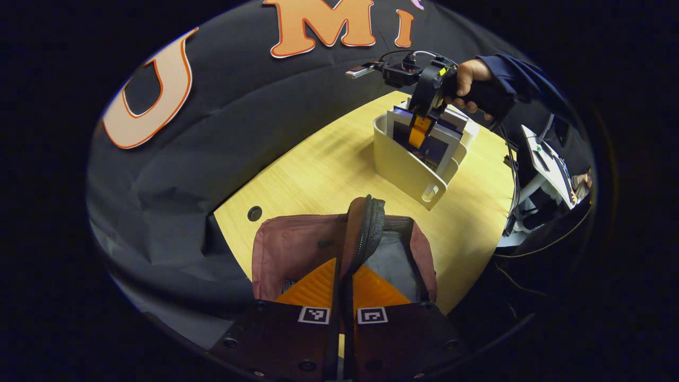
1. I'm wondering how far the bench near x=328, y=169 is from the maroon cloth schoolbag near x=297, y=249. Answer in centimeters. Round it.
around 32 centimeters
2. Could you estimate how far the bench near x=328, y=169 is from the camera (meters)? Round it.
around 0.56 meters
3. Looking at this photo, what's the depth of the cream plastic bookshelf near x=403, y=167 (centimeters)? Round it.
around 40 centimeters
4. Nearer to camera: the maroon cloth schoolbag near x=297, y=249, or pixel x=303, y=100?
the maroon cloth schoolbag near x=297, y=249
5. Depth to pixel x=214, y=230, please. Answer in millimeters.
around 500 millimeters
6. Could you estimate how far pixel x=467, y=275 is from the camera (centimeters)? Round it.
around 31 centimeters
